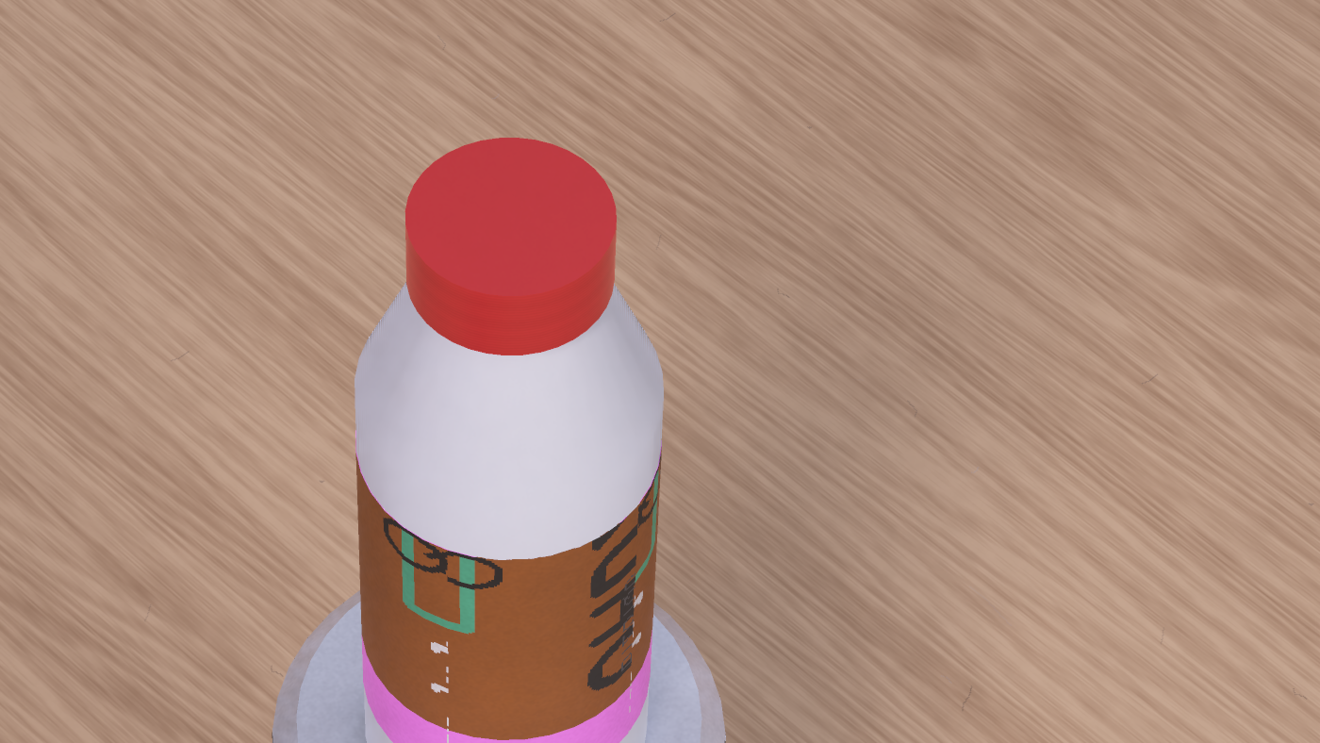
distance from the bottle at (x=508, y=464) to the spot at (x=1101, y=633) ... 396 mm.
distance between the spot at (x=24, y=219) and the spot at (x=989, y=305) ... 233 mm.
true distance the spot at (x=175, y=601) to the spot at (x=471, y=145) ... 392 mm.
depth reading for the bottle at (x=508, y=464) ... 661 mm.
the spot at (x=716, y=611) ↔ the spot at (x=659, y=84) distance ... 163 mm.
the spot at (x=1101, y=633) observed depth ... 1034 mm.
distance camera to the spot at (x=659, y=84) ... 1138 mm.
